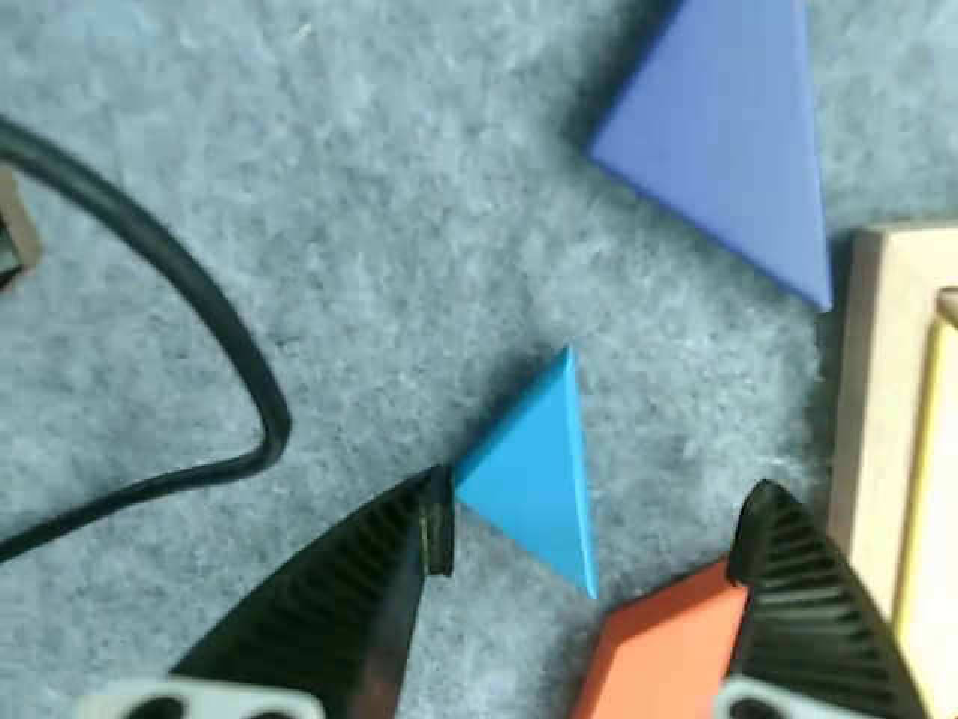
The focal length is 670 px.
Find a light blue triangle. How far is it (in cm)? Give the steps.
Position in the image: (520, 480)
Edge pixels: (459, 484), (584, 472)
Size in pixels = sqrt((584 - 459)^2 + (484 - 472)^2) = 126 px
True size: about 2.1 cm
Depth = focal length * true size / size in pixels = 670 * 2.1 / 126 = 11.2 cm
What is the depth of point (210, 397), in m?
0.119
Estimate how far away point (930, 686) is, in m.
0.131
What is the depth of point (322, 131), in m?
0.104
